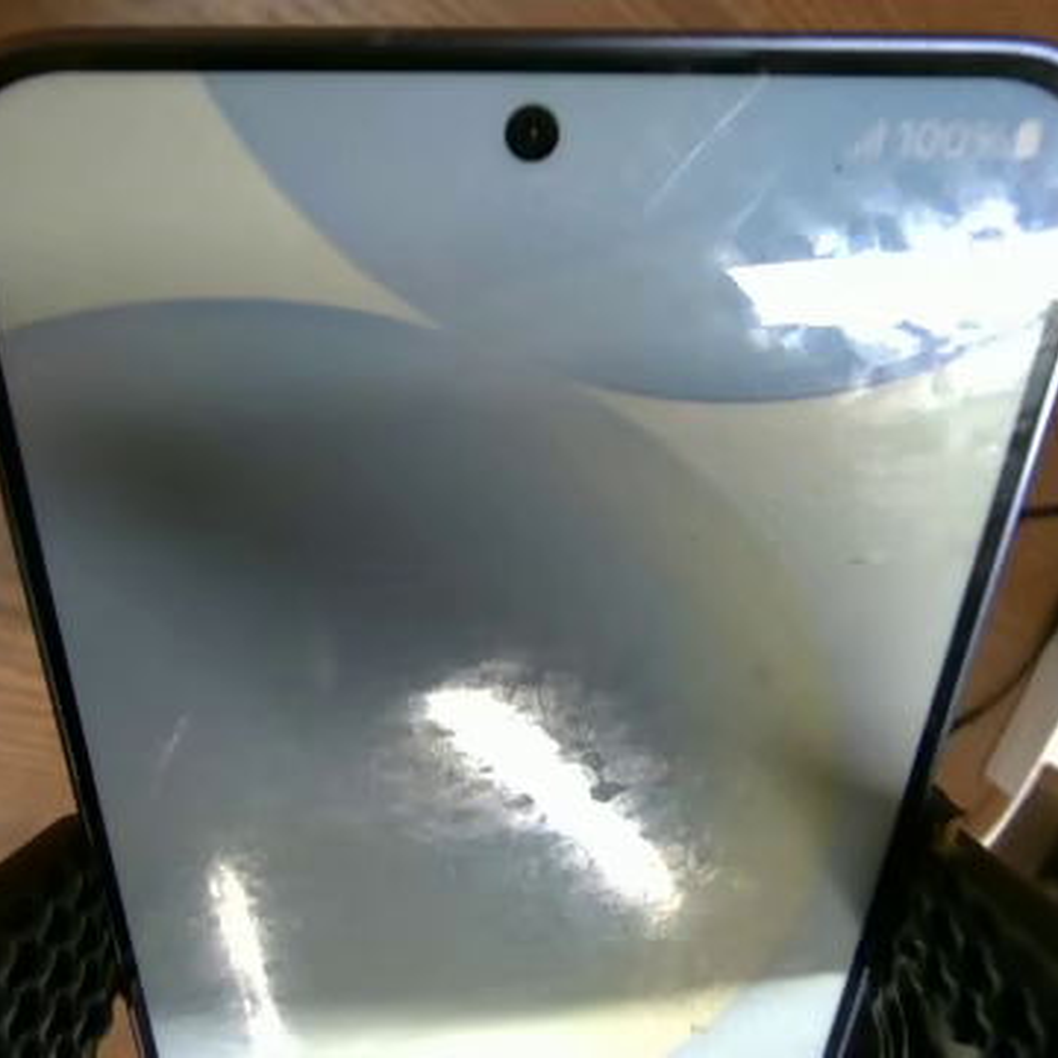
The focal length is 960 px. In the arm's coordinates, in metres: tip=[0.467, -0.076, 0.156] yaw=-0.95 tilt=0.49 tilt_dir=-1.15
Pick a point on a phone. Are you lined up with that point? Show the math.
Phone: pixel (524, 342)
Going straight down, the gripper lands at: (447, 869)
Error right in the picture: about 0.004 m
Error up in the picture: about 0.055 m
Picture right, in the arm's axes = (cos(yaw), sin(yaw)) = (cos(-0.95), sin(-0.95)) = (0.582, -0.813)
Picture up, in the arm's axes = (-sin(yaw), cos(yaw)) = (0.813, 0.582)
Move = error right * picture right + error up * picture up = 0.004 * (0.582, -0.813) + 0.055 * (0.813, 0.582) = (0.047, 0.029) m
Goal = tip + move = (0.467, -0.076) + (0.047, 0.029) = (0.514, -0.047) m
Distance to move = sqrt(0.047^2 + 0.029^2) = 0.055 m
Lined up (within 0.02 m)? 0.055 >= 0.02, so no
